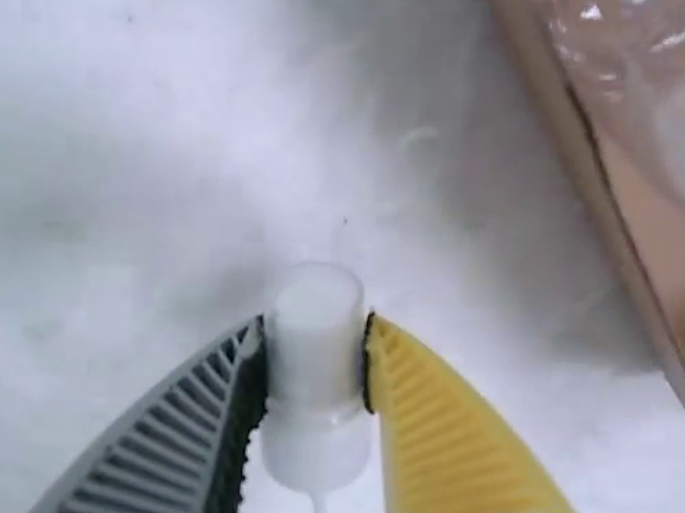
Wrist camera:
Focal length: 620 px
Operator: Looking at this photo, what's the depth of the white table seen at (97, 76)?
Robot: 12.0 centimetres
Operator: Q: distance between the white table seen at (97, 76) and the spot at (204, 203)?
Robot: 3.3 centimetres
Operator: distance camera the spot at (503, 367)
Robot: 16.8 centimetres
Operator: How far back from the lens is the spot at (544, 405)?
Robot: 17.7 centimetres
